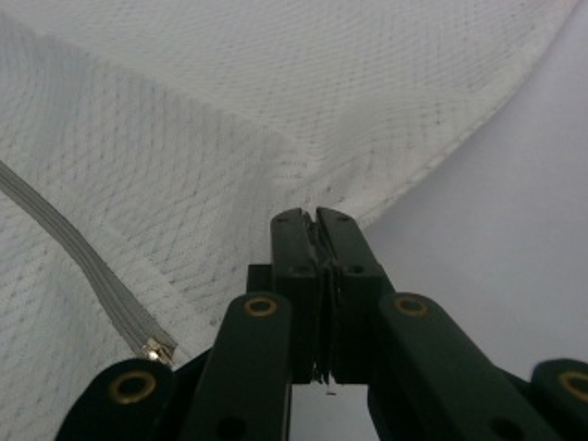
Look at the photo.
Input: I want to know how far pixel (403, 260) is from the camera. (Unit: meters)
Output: 0.167 meters
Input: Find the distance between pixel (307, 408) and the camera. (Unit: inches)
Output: 5.6 inches
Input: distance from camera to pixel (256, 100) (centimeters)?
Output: 20.5 centimeters
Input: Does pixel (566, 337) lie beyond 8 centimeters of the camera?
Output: yes
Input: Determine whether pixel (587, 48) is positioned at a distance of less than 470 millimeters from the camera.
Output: yes
